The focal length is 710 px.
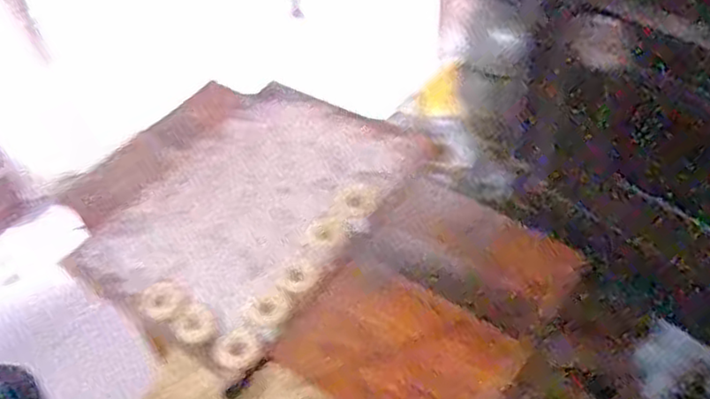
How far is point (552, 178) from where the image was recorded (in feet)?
3.895

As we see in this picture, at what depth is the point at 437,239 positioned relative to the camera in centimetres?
123.1

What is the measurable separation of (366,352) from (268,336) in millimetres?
163

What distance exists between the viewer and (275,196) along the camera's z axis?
132.1 centimetres

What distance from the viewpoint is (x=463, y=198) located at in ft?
4.488

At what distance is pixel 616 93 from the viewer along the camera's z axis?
1045 millimetres

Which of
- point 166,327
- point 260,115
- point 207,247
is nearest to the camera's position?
point 166,327

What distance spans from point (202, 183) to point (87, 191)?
0.975 ft

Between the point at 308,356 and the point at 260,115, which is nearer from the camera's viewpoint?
the point at 308,356

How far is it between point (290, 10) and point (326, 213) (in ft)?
4.716

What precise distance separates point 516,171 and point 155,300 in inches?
26.90

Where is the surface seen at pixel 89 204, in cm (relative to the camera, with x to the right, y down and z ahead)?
(-56.4, 1.0, 150.2)

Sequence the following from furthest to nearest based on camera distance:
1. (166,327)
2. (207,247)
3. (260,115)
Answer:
1. (260,115)
2. (207,247)
3. (166,327)

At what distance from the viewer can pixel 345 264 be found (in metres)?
1.232

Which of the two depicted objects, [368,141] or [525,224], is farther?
[368,141]

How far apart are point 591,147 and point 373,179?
42.3 centimetres

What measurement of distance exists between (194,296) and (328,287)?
232mm

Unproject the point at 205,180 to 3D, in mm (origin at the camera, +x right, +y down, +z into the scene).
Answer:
(-278, -35, 1312)

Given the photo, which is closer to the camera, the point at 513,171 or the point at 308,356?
the point at 308,356

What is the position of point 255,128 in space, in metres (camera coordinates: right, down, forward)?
(-0.198, -0.142, 1.412)

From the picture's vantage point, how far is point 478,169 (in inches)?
55.15

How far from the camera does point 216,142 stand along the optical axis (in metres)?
1.420

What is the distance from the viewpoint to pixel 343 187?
4.356 feet
